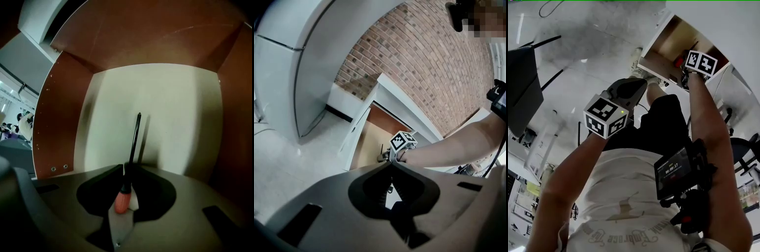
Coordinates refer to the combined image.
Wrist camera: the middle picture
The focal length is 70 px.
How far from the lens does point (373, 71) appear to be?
65.6 centimetres

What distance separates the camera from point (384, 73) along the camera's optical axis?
66.3 centimetres

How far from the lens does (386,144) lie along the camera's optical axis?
1.432 feet

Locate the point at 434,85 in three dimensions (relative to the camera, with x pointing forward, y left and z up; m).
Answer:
(0.690, -0.646, 0.506)

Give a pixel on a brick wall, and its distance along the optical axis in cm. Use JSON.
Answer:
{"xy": [431, 64], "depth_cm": 54.1}

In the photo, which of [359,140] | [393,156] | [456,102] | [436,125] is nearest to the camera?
[393,156]

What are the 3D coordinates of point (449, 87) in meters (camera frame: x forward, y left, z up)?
(0.665, -0.908, 0.531)

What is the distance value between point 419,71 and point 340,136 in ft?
3.682

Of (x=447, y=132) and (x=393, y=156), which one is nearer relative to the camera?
(x=393, y=156)

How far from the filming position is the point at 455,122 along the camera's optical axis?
106.2 cm

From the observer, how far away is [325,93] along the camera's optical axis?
0.656 metres

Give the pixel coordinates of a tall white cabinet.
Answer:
(289,74)

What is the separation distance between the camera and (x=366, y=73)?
0.673 meters

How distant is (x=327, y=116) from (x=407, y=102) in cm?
94.1

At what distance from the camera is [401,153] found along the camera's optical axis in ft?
0.828

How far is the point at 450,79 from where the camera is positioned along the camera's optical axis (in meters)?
0.597

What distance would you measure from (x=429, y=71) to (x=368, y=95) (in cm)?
75.3

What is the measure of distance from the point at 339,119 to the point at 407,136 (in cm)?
90.5

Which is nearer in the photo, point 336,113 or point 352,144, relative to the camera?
point 352,144

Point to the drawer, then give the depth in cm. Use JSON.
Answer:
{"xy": [363, 148], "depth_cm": 34.4}
